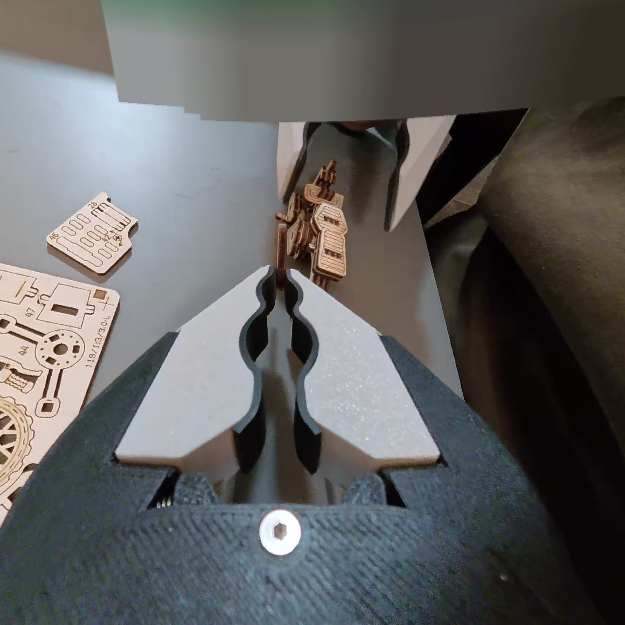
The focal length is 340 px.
Is it the case that the spot at pixel (x=94, y=264) lies farther from the camera than the spot at pixel (x=555, y=124)? Format: JSON
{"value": false}
Find the distance between the spot at pixel (x=53, y=199) and the spot at pixel (x=73, y=249). I need it in centimeters. Format: JSON
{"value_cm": 3.0}
Looking at this photo, what's the depth of the spot at pixel (x=378, y=234) in centimeters? Format: JSON
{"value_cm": 24.2}
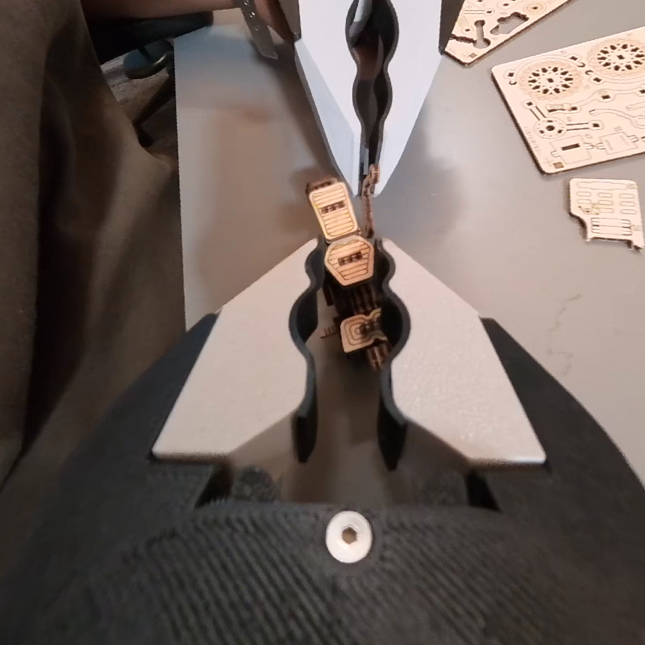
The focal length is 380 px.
Is it the case that the spot at pixel (x=430, y=359) lies farther from the camera than the spot at pixel (x=644, y=90)? Format: JSON
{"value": false}
Find the distance between the spot at pixel (x=644, y=90) and the spot at pixel (x=383, y=337). I need it in centimeters. Format: JSON
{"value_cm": 20.3}
Looking at this photo, what's the depth of the spot at pixel (x=308, y=464) in centimeters? Format: JSON
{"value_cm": 16.5}
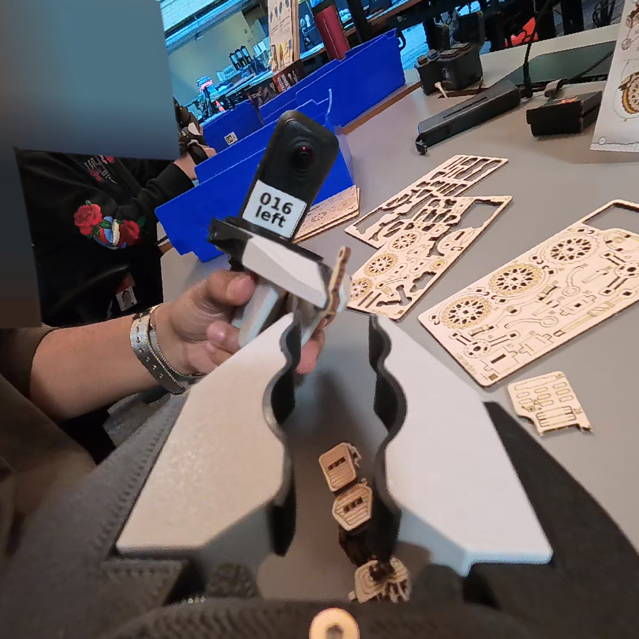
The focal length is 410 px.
Is it the case that the spot at pixel (x=146, y=366) lies farther from the camera than the spot at pixel (x=452, y=84)? Format: JSON
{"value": false}
Find the distance between the spot at pixel (x=187, y=337) and the spot at pixel (x=146, y=366). I need it in centimeters. Format: JSON
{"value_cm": 7.3}
Looking at this photo, what's the depth of the spot at pixel (x=333, y=81) in centimeters? Format: JSON
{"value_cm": 88.2}
